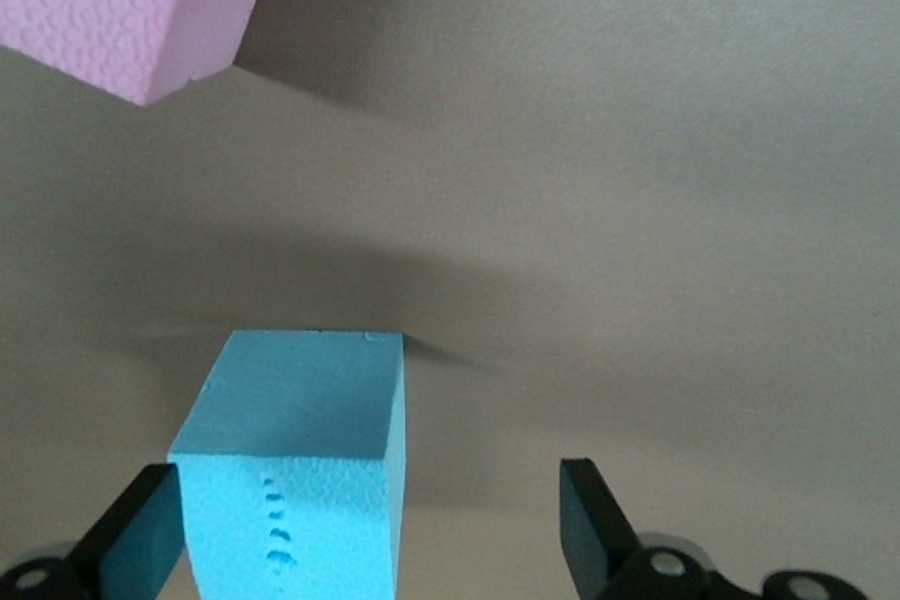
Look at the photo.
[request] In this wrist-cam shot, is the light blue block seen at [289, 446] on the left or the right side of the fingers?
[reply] Left.
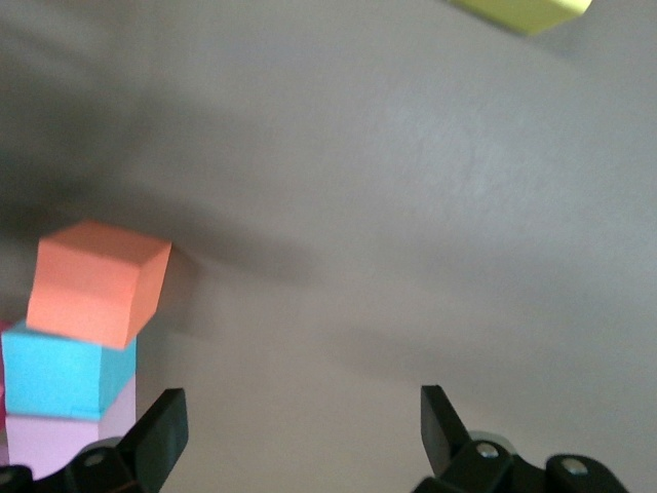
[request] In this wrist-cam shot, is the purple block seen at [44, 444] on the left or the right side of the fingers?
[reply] Left.
